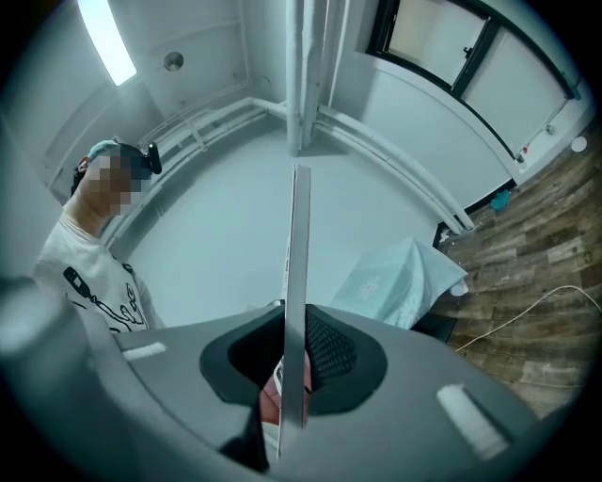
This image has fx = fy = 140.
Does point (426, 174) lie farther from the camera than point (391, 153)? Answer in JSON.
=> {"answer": false}
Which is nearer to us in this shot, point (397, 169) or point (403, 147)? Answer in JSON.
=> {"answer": "point (403, 147)"}
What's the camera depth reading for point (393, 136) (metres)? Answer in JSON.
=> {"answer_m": 0.421}
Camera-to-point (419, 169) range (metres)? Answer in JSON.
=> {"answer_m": 0.413}
